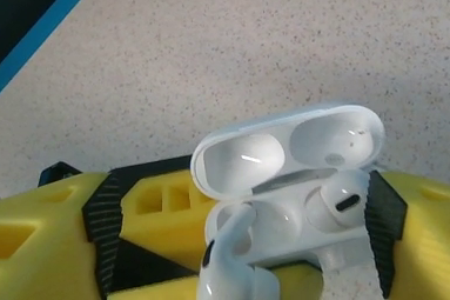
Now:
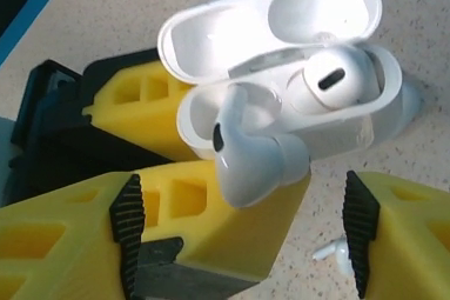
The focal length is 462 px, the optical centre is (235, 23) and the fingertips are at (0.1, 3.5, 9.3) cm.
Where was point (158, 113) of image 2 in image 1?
[180, 225]
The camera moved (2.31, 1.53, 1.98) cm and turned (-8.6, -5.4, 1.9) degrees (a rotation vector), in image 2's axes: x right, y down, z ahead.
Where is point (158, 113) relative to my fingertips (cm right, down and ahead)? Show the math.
In image 1: (180, 225)
Lens distortion: small
Without the rotation = (180, 225) rotated by (8.6, 5.4, -1.9) degrees = (231, 147)
Shift in x = 231 - 158 = 73 px
Pixels from centre = 231 - 235 = -4 px
Depth = (focal length × move right - pixels from centre × move ahead) / shift = (462 × 2.31 - (-4) × 1.98) / 73 = (1067.22 - (-7.92)) / 73 = 1075.14 / 73 = 14.7 cm
Right of the camera = (x - centre x) × depth / focal length = (158 - 235) × 14.7 / 462 = -2.4 cm
Down from the camera = (y - centre y) × depth / focal length = (113 - 23) × 14.7 / 462 = 2.9 cm
From the fingertips = (right, down, depth) - fingertips = (-2.4, 2.9, 14.7) - (0.1, 3.5, 9.3) = (-2.5, -0.6, 5.4) cm
Between the fingers? no
